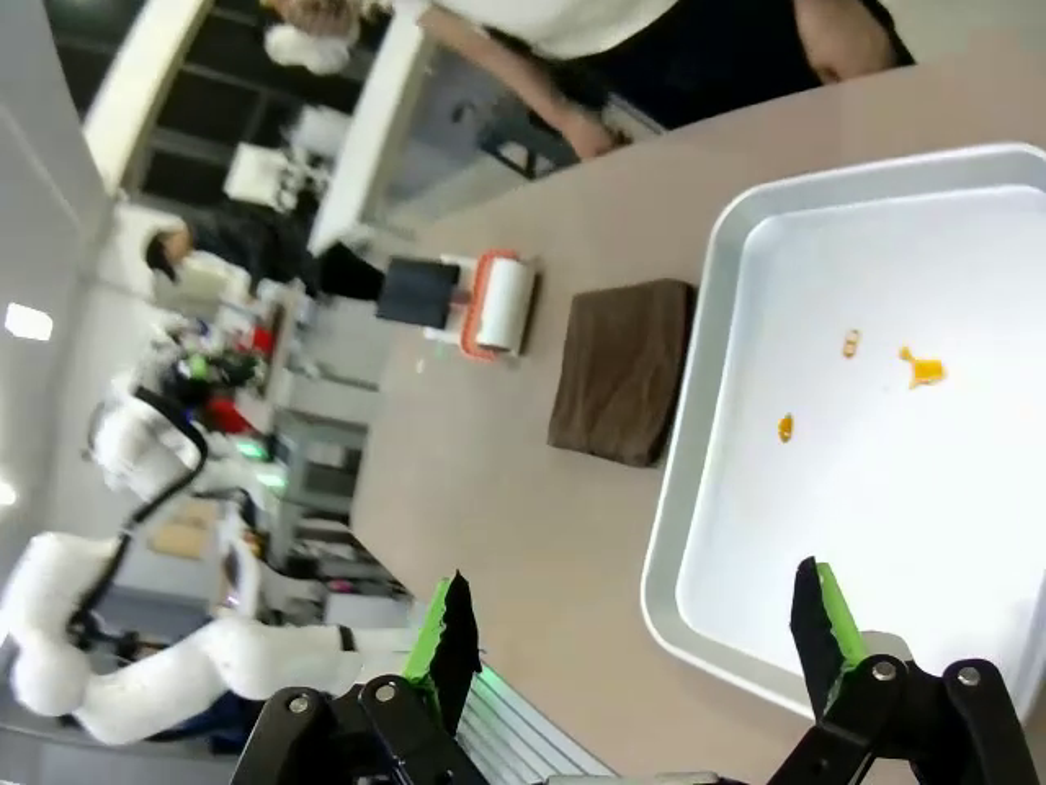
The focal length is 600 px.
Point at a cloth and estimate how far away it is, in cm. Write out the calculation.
Position in the image: (626, 334)
Opposite edges: (605, 457), (636, 285)
Size in pixels = √((636 − 605)² + (457 − 285)²) = 175 px
Actual size ≈ 15.9 cm
Distance from the camera = focal length × actual size ÷ size in pixels = 600 × 15.9 ÷ 175 = 54.5 cm
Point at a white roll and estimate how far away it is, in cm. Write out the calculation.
Position in the image: (510, 282)
Opposite edges: (497, 348), (515, 260)
Size in pixels = √((515 − 497)² + (348 − 260)²) = 90 px
Actual size ≈ 10.3 cm
Distance from the camera = focal length × actual size ÷ size in pixels = 600 × 10.3 ÷ 90 = 68.7 cm
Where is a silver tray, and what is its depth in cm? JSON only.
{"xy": [912, 489], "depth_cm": 29.6}
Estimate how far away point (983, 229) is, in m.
0.27
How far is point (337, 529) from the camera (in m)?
2.49
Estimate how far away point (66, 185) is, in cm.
303.7
